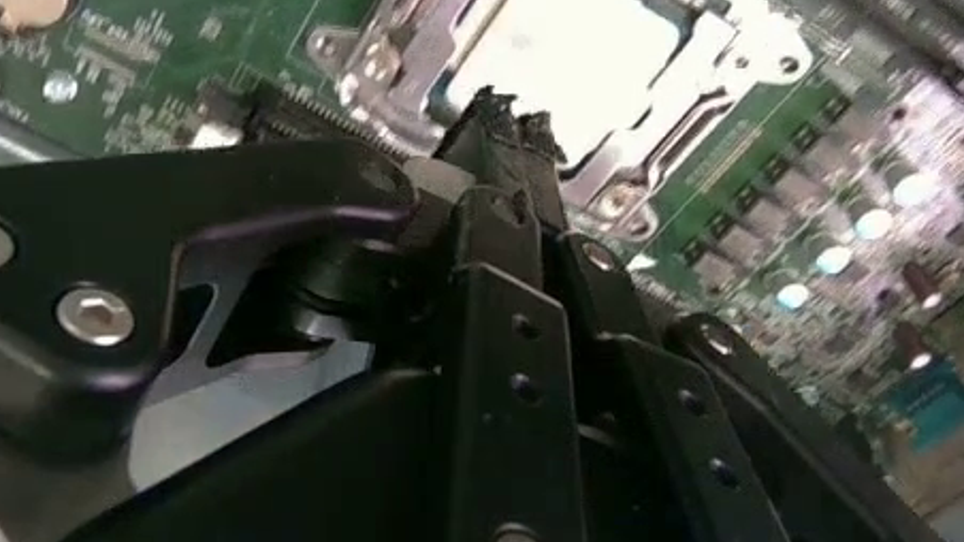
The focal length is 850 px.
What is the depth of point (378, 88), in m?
0.20
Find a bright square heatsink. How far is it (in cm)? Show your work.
Pixel: (574, 45)
Edges: (490, 22), (647, 104)
Size in pixels = sqrt((647 - 490)^2 + (104 - 22)^2) = 177 px
True size: about 4.2 cm
Distance = focal length * true size / size in pixels = 850 * 4.2 / 177 = 20.2 cm
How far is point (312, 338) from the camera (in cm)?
10.8
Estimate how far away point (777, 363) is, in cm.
24.9
